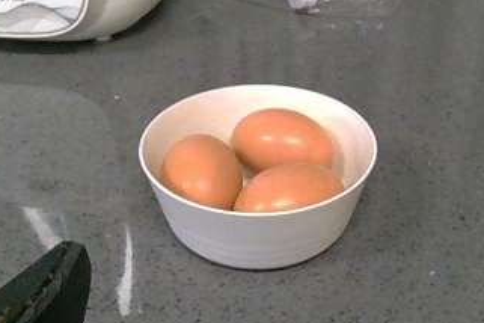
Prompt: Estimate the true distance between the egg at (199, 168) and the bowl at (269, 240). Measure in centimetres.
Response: about 5.1cm

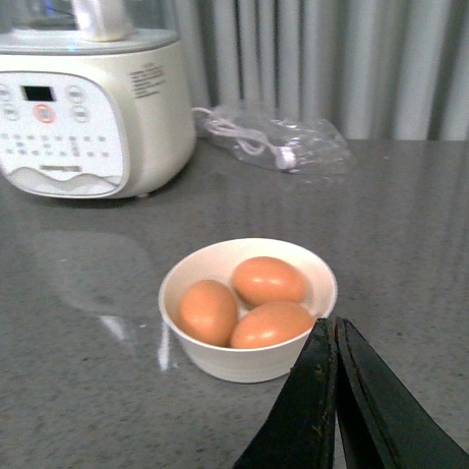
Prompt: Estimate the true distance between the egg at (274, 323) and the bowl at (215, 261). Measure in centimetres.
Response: about 8.8cm

